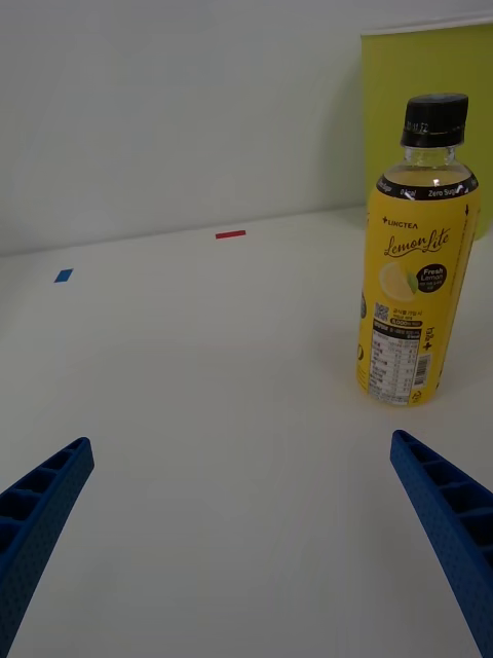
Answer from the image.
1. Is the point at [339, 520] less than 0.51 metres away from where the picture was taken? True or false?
true
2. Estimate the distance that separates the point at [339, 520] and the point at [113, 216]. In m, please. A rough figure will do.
0.53 metres
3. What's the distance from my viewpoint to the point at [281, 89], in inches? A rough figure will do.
21 inches
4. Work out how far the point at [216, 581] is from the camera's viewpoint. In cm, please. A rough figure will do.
23 centimetres
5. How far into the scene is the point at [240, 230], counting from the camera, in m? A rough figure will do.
0.62 metres
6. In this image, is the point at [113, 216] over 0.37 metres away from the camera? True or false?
true
